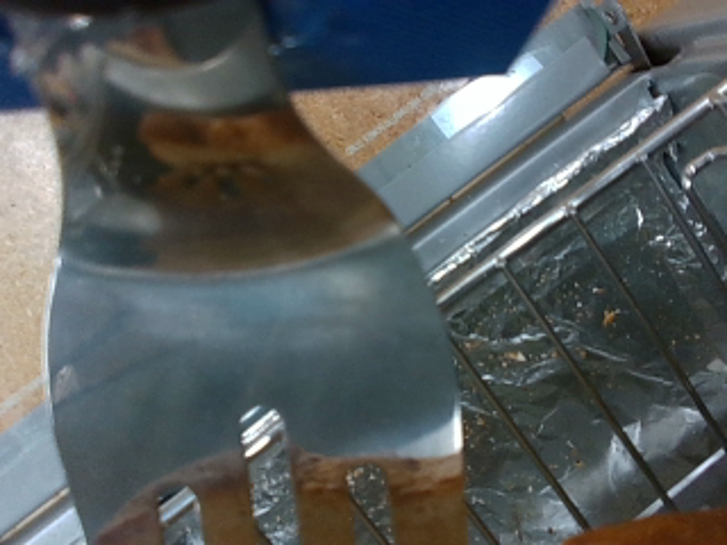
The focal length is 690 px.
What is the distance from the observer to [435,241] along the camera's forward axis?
0.625ft

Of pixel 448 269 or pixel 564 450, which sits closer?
pixel 448 269

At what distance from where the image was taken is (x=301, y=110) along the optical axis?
26.1cm

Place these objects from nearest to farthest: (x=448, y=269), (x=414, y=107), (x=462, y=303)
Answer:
(x=448, y=269) < (x=462, y=303) < (x=414, y=107)

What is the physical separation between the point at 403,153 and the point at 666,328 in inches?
4.06

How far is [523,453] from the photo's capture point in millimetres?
224

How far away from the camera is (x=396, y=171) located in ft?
0.66

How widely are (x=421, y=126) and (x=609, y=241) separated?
69 millimetres

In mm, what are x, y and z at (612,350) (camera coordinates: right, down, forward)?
(76, 26, 223)

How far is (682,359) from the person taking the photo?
0.748 ft

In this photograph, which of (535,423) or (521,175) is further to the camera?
(535,423)

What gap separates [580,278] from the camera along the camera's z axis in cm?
21.6

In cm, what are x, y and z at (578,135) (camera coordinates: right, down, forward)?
(5.6, -3.7, 19.3)

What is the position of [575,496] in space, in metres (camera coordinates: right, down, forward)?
(0.067, 0.075, 0.231)

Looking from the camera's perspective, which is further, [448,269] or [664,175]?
[664,175]

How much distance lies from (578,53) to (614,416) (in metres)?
0.12

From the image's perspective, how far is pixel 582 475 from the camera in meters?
0.23

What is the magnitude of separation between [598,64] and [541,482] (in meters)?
0.13

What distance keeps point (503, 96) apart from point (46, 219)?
0.544 ft

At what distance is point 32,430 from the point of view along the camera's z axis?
0.642 ft

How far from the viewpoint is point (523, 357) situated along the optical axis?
0.712 feet

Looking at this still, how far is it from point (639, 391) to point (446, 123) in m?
0.11

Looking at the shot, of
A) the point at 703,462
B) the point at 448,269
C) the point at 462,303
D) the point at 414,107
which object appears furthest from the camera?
the point at 414,107
